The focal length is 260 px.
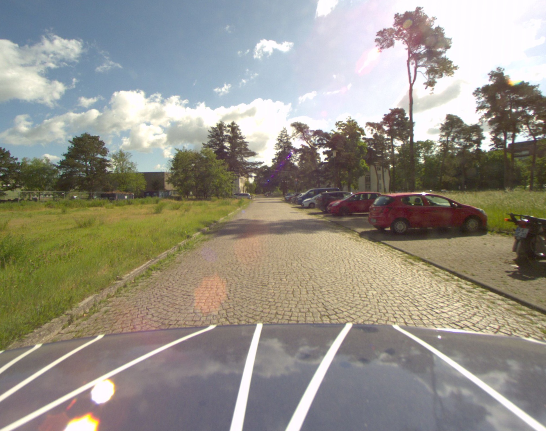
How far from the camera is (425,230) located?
954 centimetres

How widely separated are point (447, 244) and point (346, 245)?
3266 millimetres

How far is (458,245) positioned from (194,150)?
158 ft

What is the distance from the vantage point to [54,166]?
71559mm

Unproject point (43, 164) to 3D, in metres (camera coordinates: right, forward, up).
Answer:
(-66.63, 72.42, 14.78)

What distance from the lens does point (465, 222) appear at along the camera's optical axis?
9554mm

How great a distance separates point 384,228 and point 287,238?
3425 mm

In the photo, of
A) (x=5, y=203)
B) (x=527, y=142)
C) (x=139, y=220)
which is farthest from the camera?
(x=527, y=142)

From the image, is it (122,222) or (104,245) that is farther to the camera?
(122,222)

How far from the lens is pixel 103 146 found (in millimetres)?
74356

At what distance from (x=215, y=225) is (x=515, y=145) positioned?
183ft

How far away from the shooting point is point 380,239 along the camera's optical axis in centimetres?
1012

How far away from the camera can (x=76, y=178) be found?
64.3 meters

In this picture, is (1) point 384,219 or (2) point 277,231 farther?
(2) point 277,231

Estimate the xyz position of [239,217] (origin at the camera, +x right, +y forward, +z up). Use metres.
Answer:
(-2.25, 17.38, -0.13)

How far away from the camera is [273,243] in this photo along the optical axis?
8.98 meters

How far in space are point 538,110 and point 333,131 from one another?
114 ft

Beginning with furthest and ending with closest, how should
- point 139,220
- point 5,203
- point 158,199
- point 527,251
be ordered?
1. point 158,199
2. point 5,203
3. point 139,220
4. point 527,251

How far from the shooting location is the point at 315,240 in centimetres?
960

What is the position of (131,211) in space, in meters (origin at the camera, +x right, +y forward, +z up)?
(-12.18, 22.24, 0.35)

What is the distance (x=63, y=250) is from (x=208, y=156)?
41.9 metres

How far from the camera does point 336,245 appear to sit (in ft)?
27.8

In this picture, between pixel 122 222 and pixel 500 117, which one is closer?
pixel 122 222
